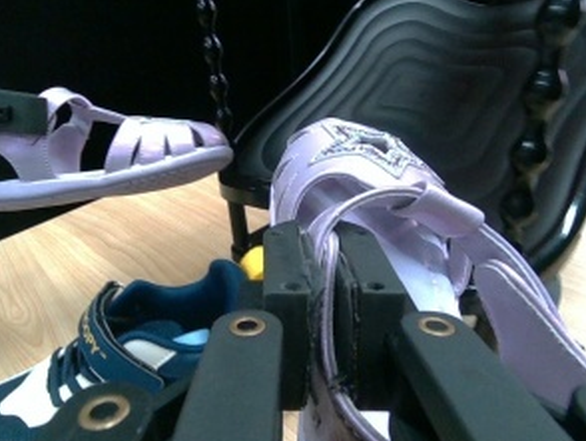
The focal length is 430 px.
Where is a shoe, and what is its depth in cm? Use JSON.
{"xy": [166, 152], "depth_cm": 28.5}
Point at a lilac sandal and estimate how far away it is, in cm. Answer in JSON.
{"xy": [351, 176], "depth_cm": 12.5}
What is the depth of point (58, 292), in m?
0.429
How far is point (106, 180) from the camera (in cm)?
28.3
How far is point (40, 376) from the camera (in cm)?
26.9
